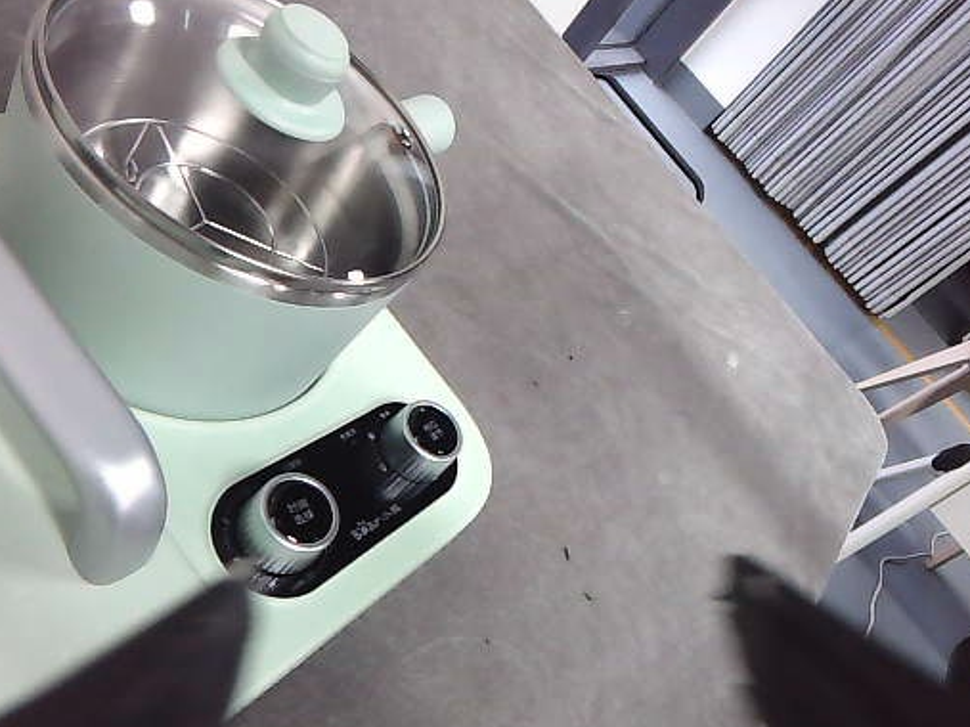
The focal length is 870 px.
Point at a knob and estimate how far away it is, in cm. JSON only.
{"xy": [289, 521], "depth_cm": 31.7}
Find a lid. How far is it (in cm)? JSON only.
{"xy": [217, 113], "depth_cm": 31.4}
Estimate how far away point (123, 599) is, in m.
0.254
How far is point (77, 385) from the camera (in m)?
0.240
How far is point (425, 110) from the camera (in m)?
0.452
